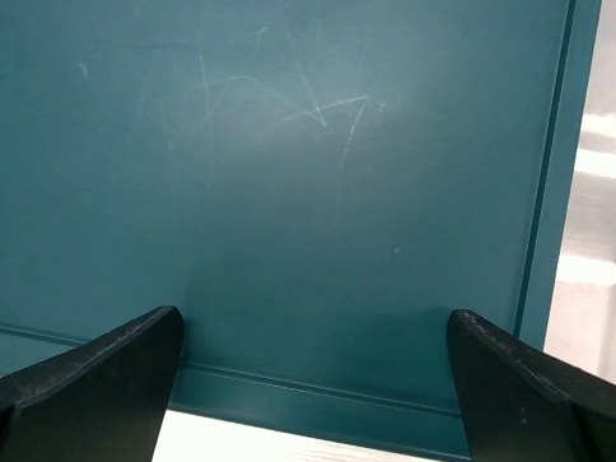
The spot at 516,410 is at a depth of 3.7 inches.
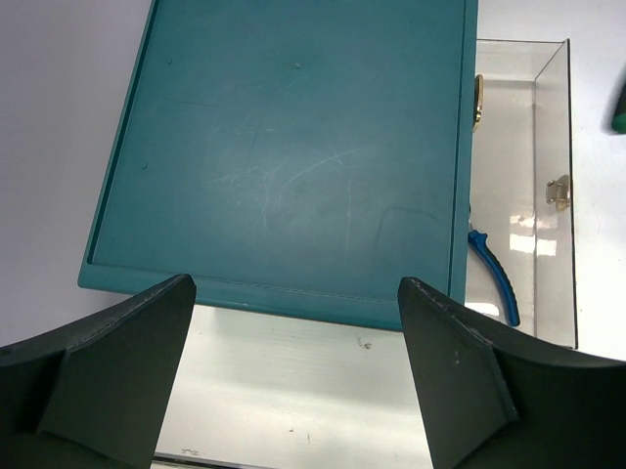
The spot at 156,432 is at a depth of 4.6 inches.
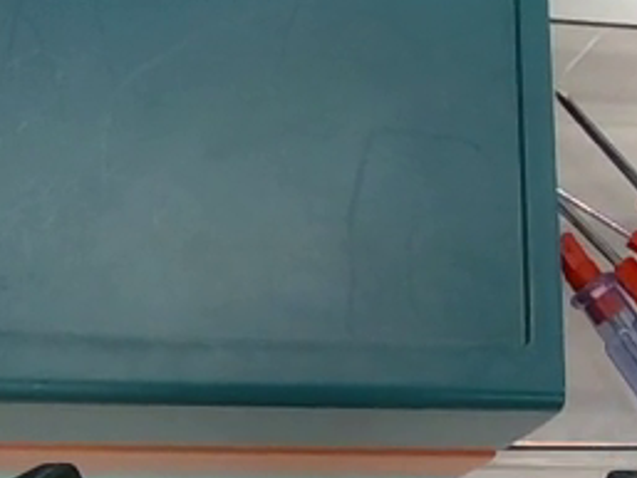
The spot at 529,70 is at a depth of 9.6 inches.
